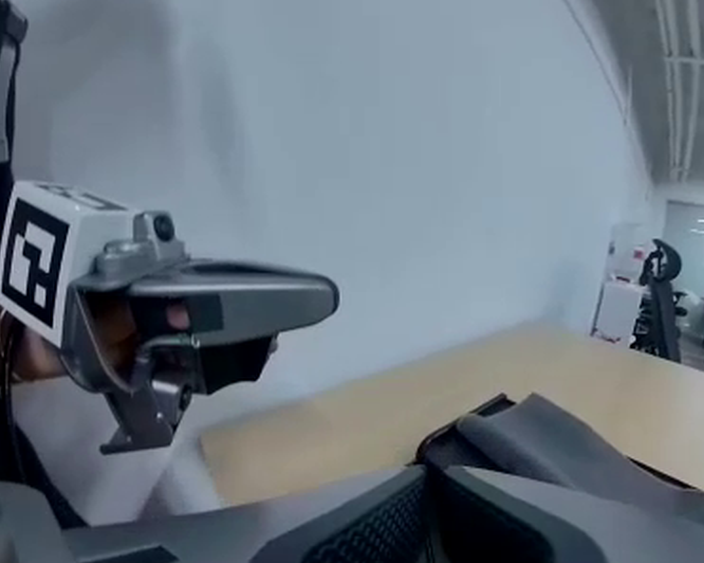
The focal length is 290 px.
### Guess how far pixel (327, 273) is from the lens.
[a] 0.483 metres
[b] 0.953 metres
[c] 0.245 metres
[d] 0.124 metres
a

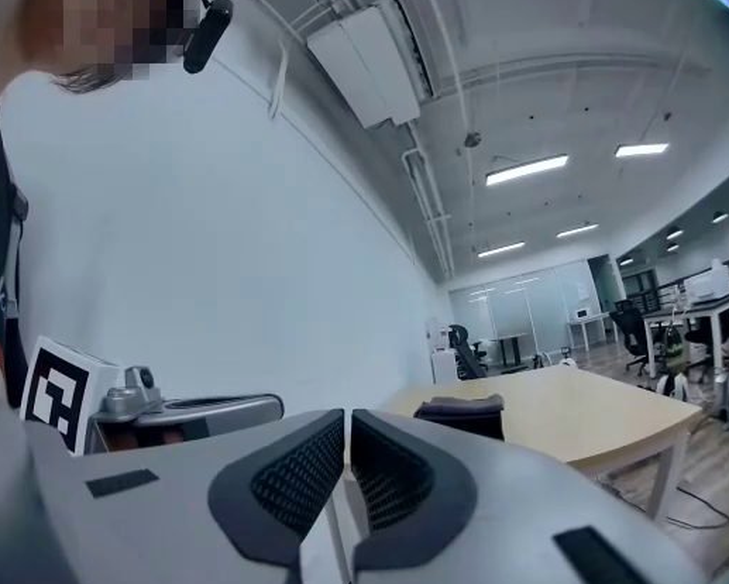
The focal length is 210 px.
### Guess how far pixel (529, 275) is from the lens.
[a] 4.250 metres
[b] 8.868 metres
a

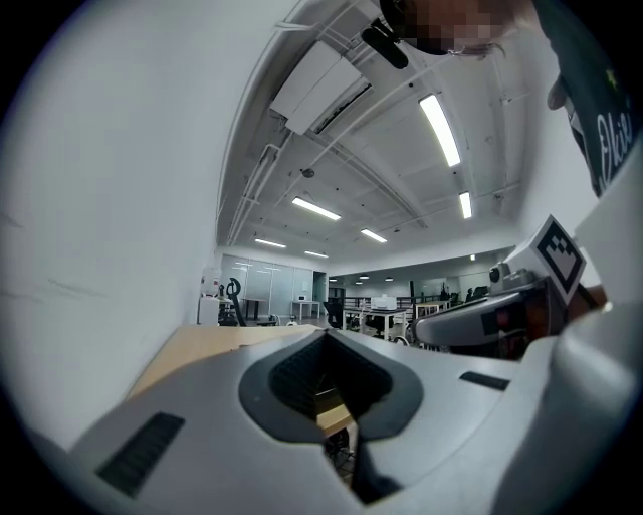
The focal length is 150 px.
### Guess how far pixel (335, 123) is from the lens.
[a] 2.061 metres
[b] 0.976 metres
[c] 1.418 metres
c

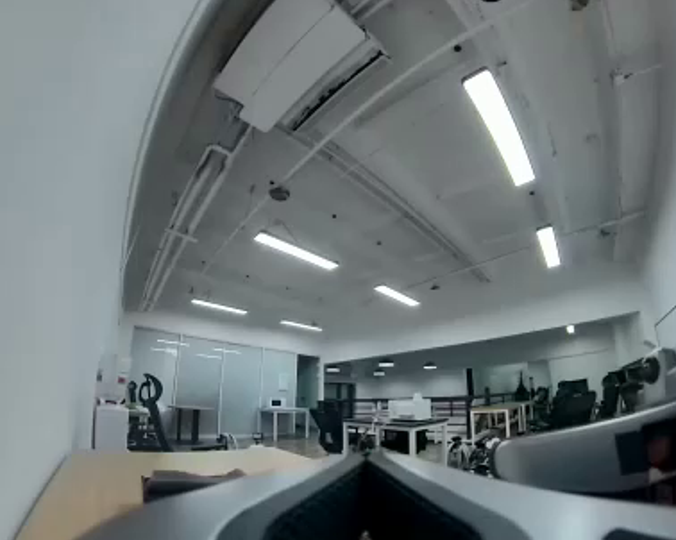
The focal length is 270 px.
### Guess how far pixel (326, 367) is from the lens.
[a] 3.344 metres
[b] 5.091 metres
b

